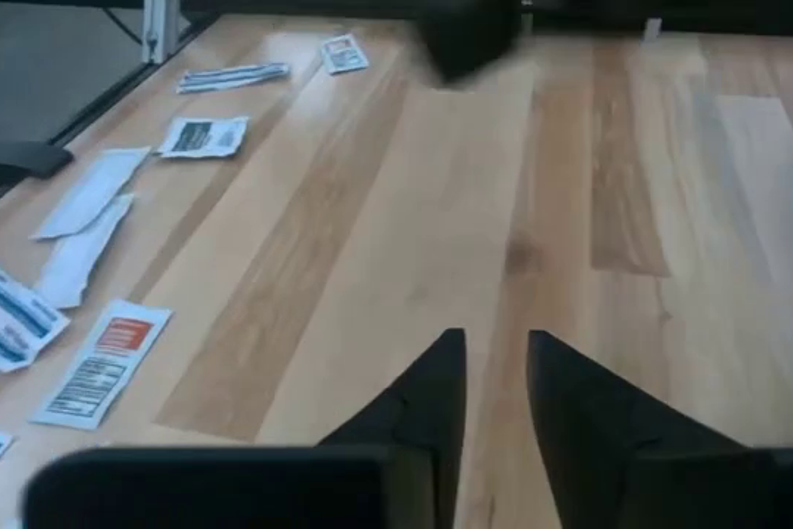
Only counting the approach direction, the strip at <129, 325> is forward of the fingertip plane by 4.3 inches.
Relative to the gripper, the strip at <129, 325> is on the left.
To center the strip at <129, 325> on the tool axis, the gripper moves 6.6 inches left and 2.1 inches down.
